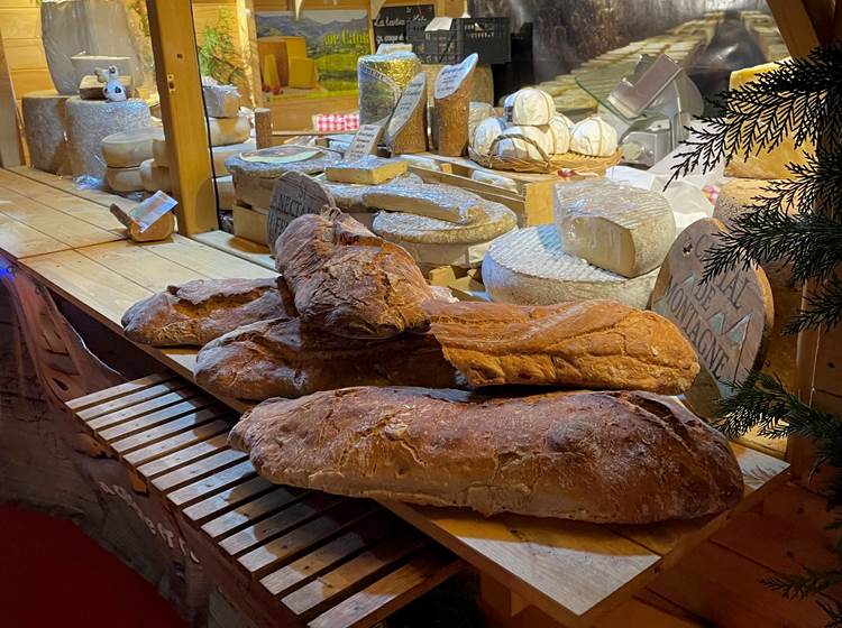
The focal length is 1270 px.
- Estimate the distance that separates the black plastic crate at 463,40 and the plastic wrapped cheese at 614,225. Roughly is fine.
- 4 ft.
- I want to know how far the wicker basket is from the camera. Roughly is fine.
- 10 ft.
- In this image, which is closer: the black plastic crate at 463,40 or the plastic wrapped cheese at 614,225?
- The plastic wrapped cheese.
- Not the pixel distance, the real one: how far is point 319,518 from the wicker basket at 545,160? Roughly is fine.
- 4 ft.
